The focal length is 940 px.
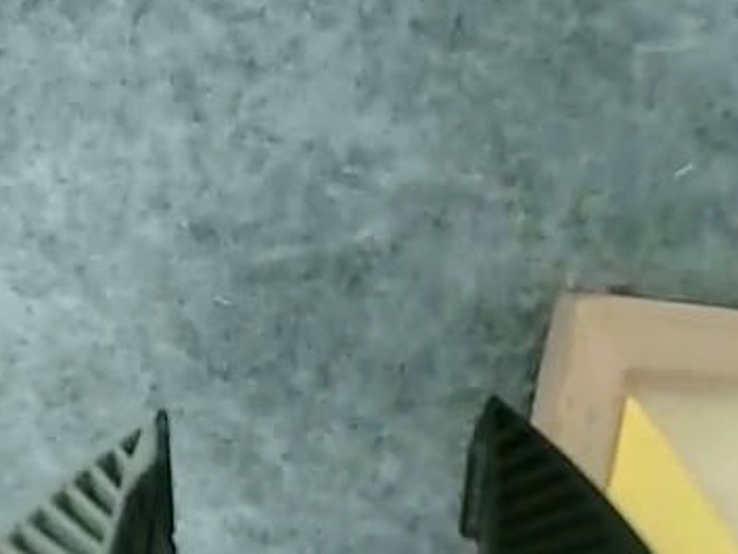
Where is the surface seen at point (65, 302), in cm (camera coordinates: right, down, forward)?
(-4.4, 0.4, 13.3)

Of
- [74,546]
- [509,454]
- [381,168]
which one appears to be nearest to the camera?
[74,546]

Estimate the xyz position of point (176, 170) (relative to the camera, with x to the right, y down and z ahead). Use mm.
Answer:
(-27, -15, 133)

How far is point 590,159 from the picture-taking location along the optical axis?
0.476 ft

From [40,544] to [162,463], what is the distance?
0.022 meters

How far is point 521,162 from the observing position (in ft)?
0.469

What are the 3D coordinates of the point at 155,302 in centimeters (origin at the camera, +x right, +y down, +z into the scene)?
(-3.1, 0.4, 13.5)

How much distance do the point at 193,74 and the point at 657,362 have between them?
78mm

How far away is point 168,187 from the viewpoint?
0.438 ft

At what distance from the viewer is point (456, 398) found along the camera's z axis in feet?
0.479

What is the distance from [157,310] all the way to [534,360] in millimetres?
58

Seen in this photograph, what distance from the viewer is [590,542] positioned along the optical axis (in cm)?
10.2

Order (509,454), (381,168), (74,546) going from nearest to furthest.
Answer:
(74,546), (509,454), (381,168)

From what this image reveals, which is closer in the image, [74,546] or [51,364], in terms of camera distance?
[74,546]

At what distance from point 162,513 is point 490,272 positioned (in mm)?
60

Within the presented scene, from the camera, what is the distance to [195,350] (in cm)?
13.8

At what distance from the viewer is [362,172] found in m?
0.139

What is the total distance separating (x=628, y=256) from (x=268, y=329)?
5.5cm

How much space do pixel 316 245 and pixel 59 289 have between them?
0.124ft

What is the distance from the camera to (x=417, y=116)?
139 millimetres

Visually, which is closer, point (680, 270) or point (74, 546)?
point (74, 546)

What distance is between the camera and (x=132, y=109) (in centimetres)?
13.1
